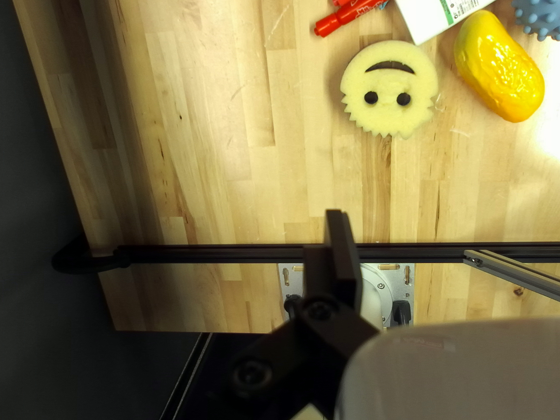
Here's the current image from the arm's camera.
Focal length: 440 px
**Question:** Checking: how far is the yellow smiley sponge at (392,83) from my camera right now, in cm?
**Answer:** approximately 46.7 centimetres

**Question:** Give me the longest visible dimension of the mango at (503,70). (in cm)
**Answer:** approximately 11.4 centimetres

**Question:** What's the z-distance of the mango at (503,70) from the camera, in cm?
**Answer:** approximately 43.6 centimetres

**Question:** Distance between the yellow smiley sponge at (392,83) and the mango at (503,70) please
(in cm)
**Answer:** approximately 10.7 centimetres

